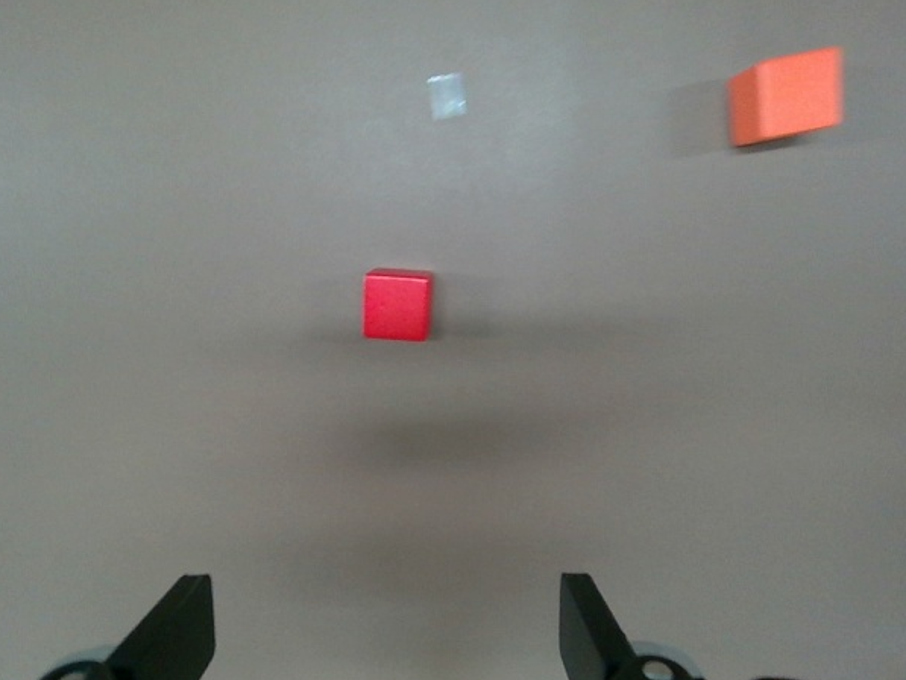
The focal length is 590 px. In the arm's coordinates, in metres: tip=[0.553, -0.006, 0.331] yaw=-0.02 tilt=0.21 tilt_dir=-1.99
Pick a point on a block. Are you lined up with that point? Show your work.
Block: at (786, 96)
Going straight down, the gripper lands at: (445, 327)
Gap right in the picture ≈ 0.234 m
Gap up in the picture ≈ 0.167 m
Picture right, in the arm's axes = (cos(yaw), sin(yaw)) = (cos(-0.02), sin(-0.02)) = (1.000, -0.020)
Picture up, in the arm's axes = (-sin(yaw), cos(yaw)) = (0.020, 1.000)
Move = gap right × picture right + gap up × picture up = 0.234 × (1.000, -0.020) + 0.167 × (0.020, 1.000) = (0.237, 0.162) m
New position = tip + move = (0.553, -0.006) + (0.237, 0.162) = (0.790, 0.156) m
Distance to move = √(0.237² + 0.162²) = 0.287 m
Lined up (within 0.02 m)? 0.287 ≥ 0.02, so no
